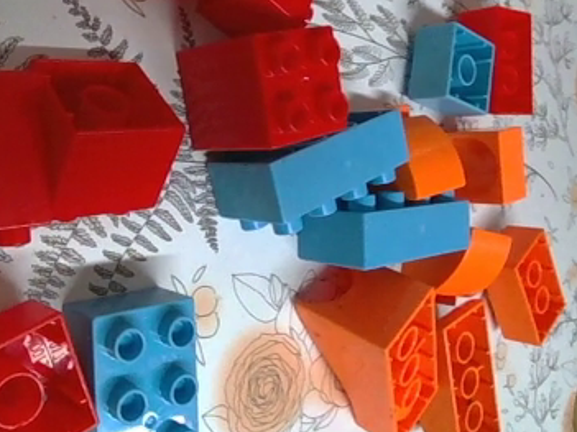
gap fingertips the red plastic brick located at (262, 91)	9.6 centimeters
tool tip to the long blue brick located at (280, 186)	9.7 centimeters
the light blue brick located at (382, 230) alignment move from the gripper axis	right 4.3 centimeters / down 4.4 centimeters
